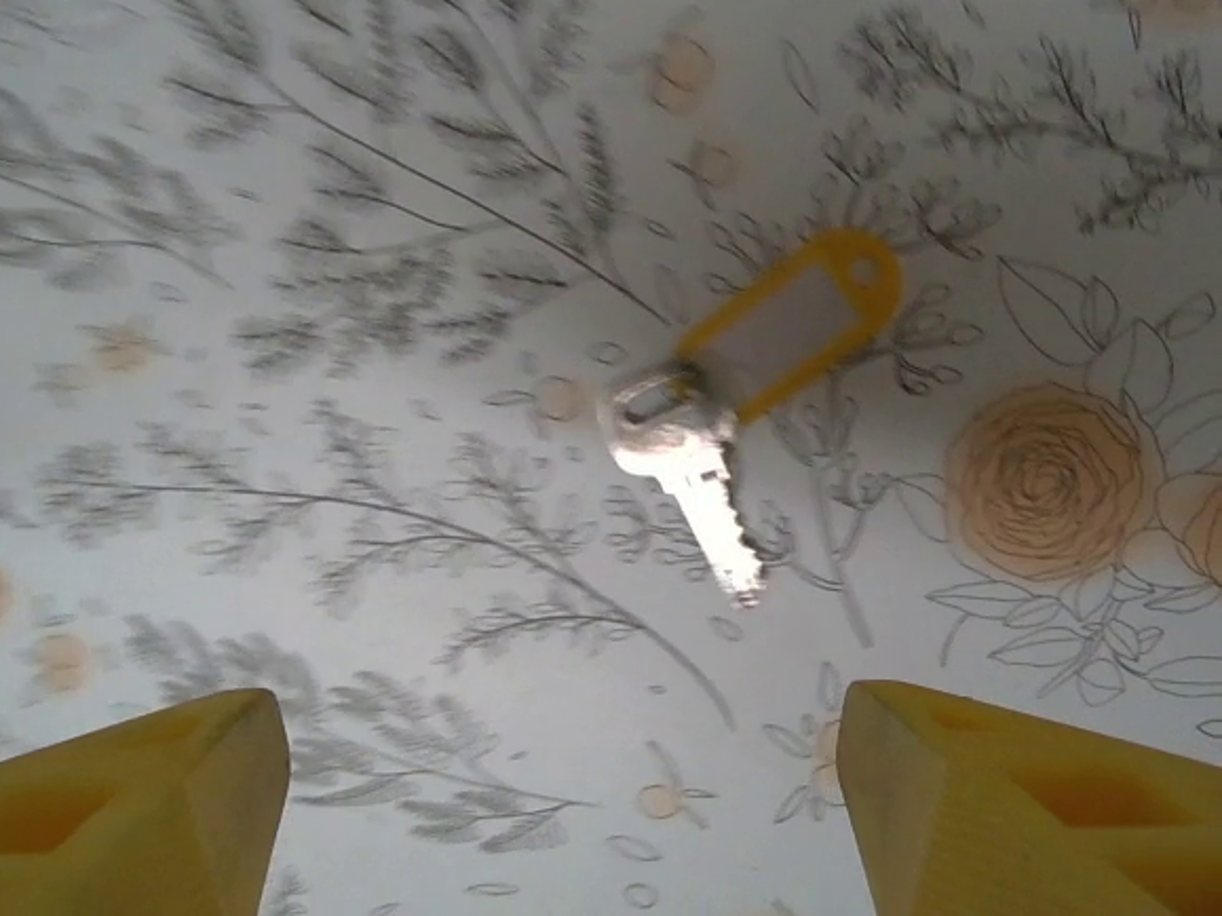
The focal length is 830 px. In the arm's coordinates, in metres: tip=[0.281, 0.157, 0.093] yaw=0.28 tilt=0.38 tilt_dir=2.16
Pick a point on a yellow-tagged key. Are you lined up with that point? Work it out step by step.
Yellow-tagged key: pixel (699, 467)
Spot straight below the gripper: (603, 550)
Offset right in the image ≈ 0.020 m
Offset up in the image ≈ 0.018 m
Image right, in the arm's axes = (cos(yaw), sin(yaw)) = (cos(0.28), sin(0.28)) = (0.961, 0.276)
Image up, in the arm's axes = (-sin(yaw), cos(yaw)) = (-0.276, 0.961)
Move = offset right · image right + offset up · image up = 0.020 · (0.961, 0.276) + 0.018 · (-0.276, 0.961) = (0.014, 0.023) m
Goal = tip + move = (0.281, 0.157) + (0.014, 0.023) = (0.295, 0.180) m
Distance to move = √(0.014² + 0.023²) = 0.027 m
Lined up (within 0.02 m)? 0.027 ≥ 0.02, so no
